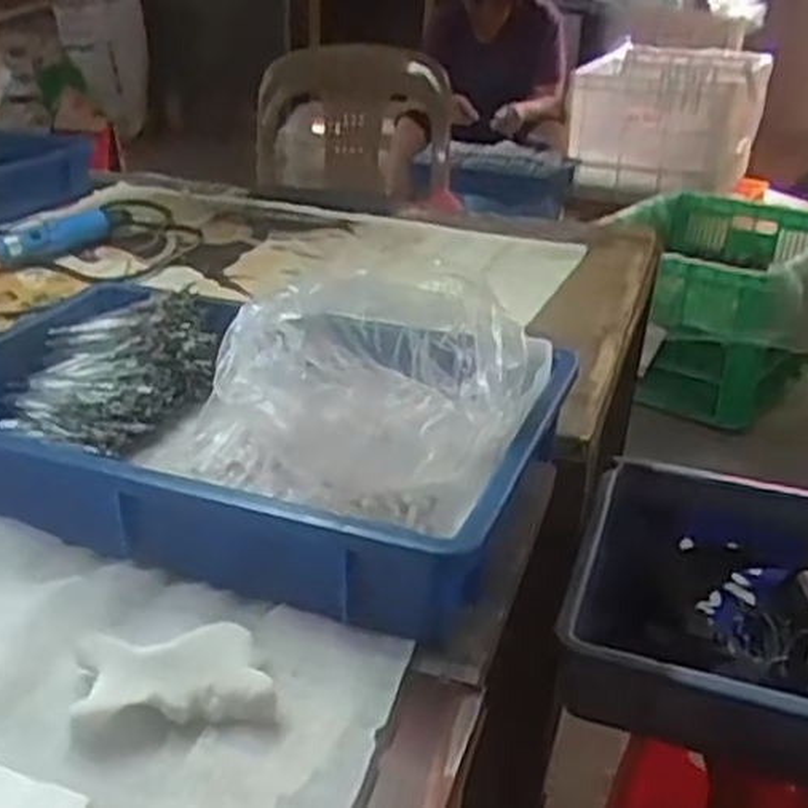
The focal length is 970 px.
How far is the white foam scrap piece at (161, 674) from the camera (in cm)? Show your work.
Edge pixels: (70, 707), (275, 702)
Physical span ≈ 10.6 cm
Span in pixels = √((275 − 70)² + (707 − 702)²) = 205 px
Distance from the camera = focal length × physical span / span in pixels = 970 × 10.6 / 205 = 50.2 cm
